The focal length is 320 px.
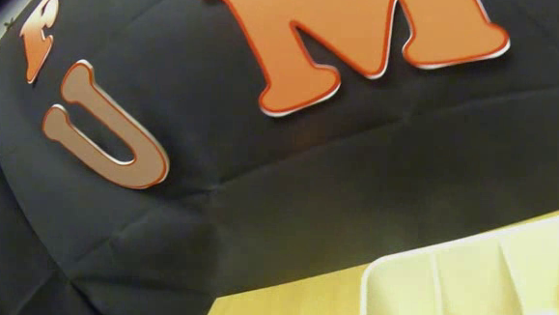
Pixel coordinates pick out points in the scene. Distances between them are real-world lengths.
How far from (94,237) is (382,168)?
2.287ft

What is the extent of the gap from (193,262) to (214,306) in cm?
17.4

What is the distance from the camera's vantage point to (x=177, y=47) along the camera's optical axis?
0.42 m

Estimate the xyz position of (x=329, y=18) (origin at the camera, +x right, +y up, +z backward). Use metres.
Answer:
(0.048, 0.205, -0.360)

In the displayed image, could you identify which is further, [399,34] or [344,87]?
[344,87]

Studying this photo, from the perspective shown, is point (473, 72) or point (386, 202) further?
point (386, 202)

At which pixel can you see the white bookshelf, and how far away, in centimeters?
(530,308), 25.4 centimeters

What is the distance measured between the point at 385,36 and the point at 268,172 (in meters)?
0.29

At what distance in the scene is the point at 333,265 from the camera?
0.62 metres

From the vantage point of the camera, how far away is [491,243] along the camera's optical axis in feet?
0.85

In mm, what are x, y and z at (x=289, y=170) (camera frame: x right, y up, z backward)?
(16, -24, -502)

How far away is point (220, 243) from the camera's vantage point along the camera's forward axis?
24.92 inches

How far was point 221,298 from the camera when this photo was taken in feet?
2.47

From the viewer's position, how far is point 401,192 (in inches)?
19.02

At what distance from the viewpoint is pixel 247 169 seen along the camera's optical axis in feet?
1.70

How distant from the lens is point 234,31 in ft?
1.31

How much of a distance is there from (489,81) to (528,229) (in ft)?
0.78

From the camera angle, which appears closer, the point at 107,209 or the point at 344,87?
the point at 344,87
